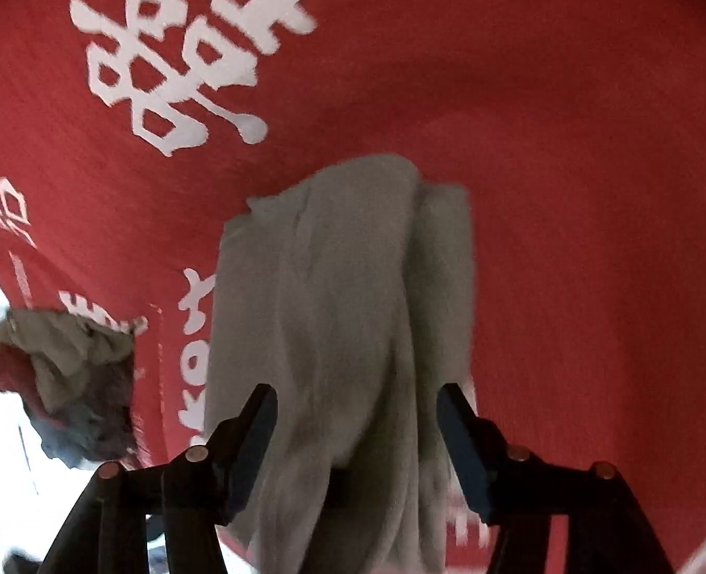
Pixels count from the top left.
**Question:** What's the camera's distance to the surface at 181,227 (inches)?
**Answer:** 12.1 inches

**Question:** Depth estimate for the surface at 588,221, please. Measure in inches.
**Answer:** 5.4 inches

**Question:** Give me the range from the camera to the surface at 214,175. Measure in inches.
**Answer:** 9.4 inches

